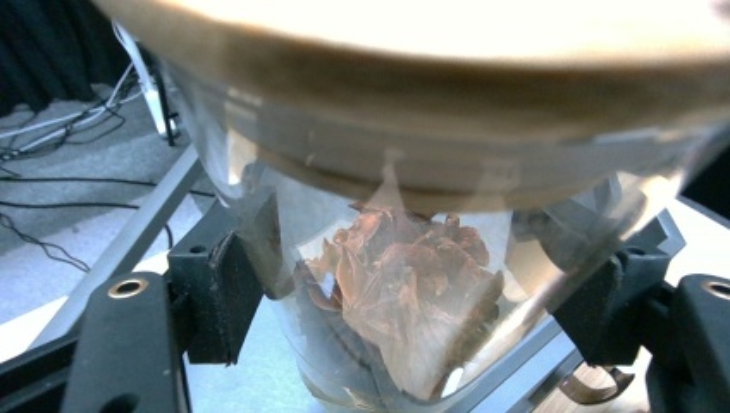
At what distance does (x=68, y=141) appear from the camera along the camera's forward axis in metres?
1.522

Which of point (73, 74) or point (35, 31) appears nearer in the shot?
point (35, 31)

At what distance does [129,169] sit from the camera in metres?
1.408

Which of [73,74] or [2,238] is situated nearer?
[2,238]

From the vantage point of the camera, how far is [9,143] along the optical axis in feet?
4.940

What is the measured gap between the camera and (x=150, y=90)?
1651mm

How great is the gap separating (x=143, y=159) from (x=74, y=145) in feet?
1.079

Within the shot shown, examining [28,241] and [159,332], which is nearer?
[159,332]

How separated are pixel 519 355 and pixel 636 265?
0.128m

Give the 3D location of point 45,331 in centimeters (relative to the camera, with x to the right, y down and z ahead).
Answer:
(-13.4, 5.2, 15.6)

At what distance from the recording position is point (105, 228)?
1.218m

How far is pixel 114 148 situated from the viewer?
4.894 feet

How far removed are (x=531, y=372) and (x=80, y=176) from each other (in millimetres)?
1673

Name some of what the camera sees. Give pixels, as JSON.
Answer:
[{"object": "glass jar", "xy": [405, 317]}]

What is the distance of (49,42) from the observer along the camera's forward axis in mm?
1551

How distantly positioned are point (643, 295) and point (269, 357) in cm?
17.7

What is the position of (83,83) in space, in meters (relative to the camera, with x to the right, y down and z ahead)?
(-1.285, -0.564, 1.689)

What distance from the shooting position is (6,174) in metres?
1.382
